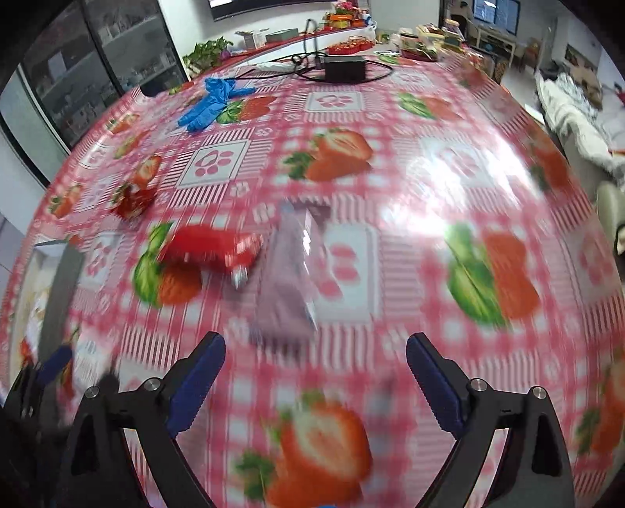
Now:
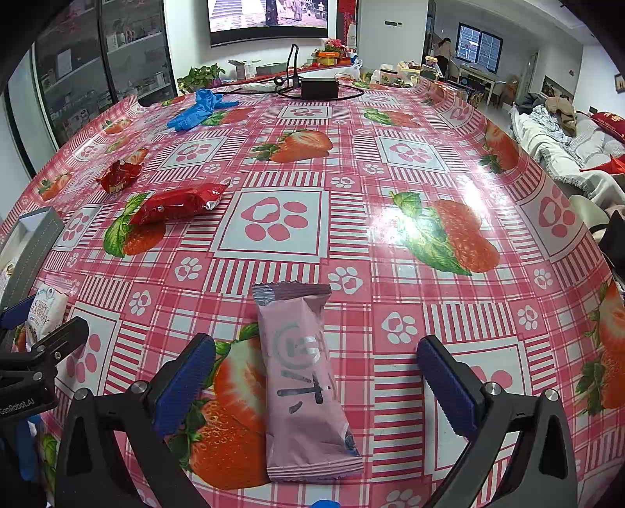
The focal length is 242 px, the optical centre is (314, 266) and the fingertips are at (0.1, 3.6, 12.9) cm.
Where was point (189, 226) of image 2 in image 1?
[228, 274]
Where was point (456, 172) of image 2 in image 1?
[505, 189]
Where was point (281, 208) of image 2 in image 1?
[328, 254]
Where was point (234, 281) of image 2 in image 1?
[289, 349]
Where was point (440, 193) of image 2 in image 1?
[491, 223]
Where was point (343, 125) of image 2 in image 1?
[380, 120]
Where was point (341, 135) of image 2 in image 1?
[380, 137]
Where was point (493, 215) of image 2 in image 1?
[537, 250]
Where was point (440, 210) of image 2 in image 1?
[490, 247]
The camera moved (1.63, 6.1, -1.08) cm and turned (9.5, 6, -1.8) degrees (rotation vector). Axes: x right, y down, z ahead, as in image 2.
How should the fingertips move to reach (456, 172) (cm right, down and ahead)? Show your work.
Match in image 1: (505, 189)
Lens distortion: significant, but it mostly cancels in the depth
Corrected for the turn = (505, 189) rotated by (-9.5, -6, 1.8) degrees = (463, 240)
Shift in y = 240 - 172 = 68 px
Pixels from centre = 240 - 266 = -26 px
Depth = (focal length * move down - pixels from centre * move ahead) / shift = (242 * 6.1 - (-26) * (-1.08)) / 68 = (1476.2 - 28.08) / 68 = 1448.12 / 68 = 21.3 cm
Right of the camera ~ 15.3 cm
Down from the camera ~ -10.2 cm
From the fingertips = (right, down, depth) - fingertips = (15.3, -10.2, 21.3) - (0.1, 3.6, 12.9) = (15.2, -13.8, 8.4) cm
Would closing now pinch that exact spot? no
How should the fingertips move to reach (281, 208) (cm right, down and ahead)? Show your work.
Match in image 1: (328, 254)
Lens distortion: small
Corrected for the turn = (328, 254) rotated by (-9.5, -6, 1.8) degrees = (302, 294)
Shift in y = 294 - 208 = 86 px
Pixels from centre = 294 - 266 = 28 px
Depth = (focal length * move down - pixels from centre * move ahead) / shift = (242 * 6.1 - 28 * (-1.08)) / 86 = (1476.2 - (-30.24)) / 86 = 1506.44 / 86 = 17.5 cm
Right of the camera = (x - centre x) * depth / focal length = (281 - 314) * 17.5 / 242 = -2.4 cm
Down from the camera = (y - centre y) * depth / focal length = (208 - 266) * 17.5 / 242 = -4.2 cm
From the fingertips = (right, down, depth) - fingertips = (-2.4, -4.2, 17.5) - (0.1, 3.6, 12.9) = (-2.5, -7.8, 4.6) cm
Would closing now pinch that exact spot? no
